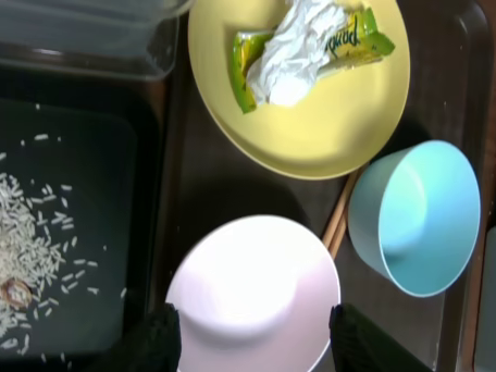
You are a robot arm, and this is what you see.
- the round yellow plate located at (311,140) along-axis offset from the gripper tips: 20cm
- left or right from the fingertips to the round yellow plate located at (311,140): right
